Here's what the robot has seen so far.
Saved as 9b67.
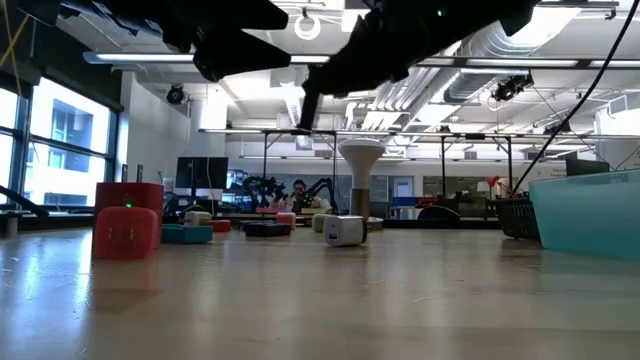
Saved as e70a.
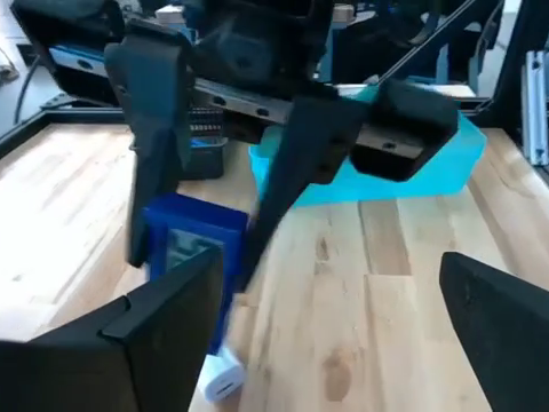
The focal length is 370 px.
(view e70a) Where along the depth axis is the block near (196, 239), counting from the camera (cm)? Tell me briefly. Looks like 13.3 centimeters.
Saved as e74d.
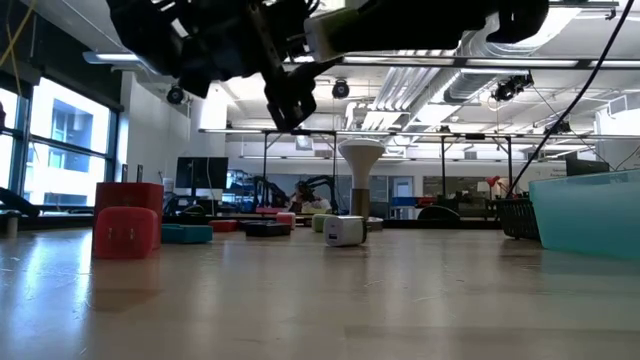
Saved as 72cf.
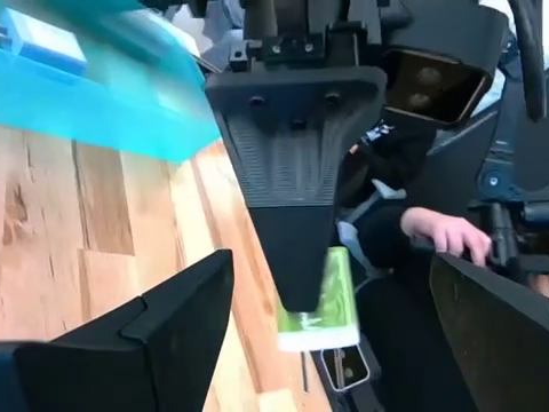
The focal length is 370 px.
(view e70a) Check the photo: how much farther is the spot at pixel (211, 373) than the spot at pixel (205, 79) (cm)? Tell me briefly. About 6.8 centimeters further away.
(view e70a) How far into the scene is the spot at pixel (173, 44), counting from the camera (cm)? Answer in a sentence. The camera is 14.6 centimeters from the spot at pixel (173, 44).
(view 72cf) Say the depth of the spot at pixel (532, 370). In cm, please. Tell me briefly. About 6.3 centimeters.
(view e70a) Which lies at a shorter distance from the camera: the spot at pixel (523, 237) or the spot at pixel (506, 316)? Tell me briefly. The spot at pixel (506, 316).
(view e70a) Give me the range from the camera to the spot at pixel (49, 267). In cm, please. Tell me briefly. 36.5 centimeters.
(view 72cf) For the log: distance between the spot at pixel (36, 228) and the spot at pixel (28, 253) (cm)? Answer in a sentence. It's about 2.1 centimeters.
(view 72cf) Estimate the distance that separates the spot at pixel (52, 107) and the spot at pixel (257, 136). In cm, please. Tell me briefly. 22.9 centimeters or so.
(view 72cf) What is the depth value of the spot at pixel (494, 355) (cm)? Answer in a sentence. It's roughly 7.4 centimeters from the lens.
